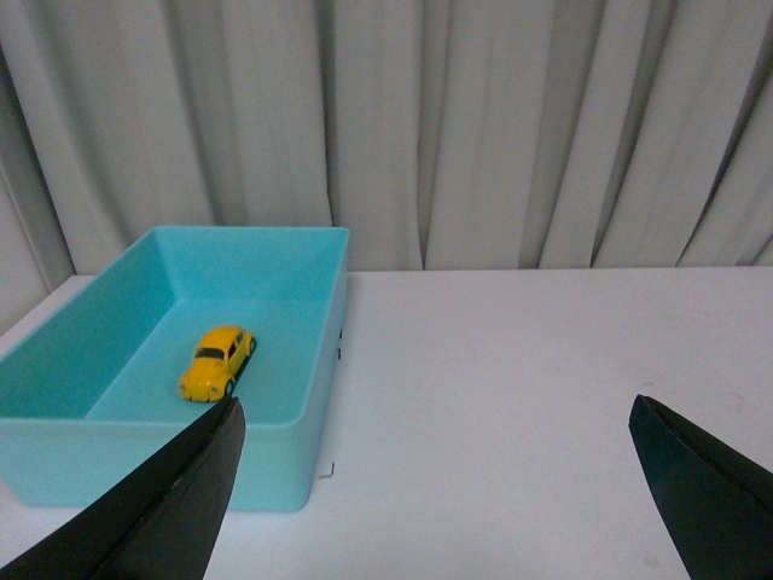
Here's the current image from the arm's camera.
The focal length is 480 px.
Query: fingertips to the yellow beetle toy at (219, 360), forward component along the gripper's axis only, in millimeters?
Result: 280 mm more.
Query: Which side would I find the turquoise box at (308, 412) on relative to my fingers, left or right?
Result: Easy: left.
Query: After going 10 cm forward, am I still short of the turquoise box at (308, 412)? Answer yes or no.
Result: yes
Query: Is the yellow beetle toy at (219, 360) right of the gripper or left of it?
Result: Pretty sure it's left.
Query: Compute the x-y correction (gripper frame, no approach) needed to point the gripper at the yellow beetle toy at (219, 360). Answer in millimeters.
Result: Shift 163 mm left and 205 mm down.
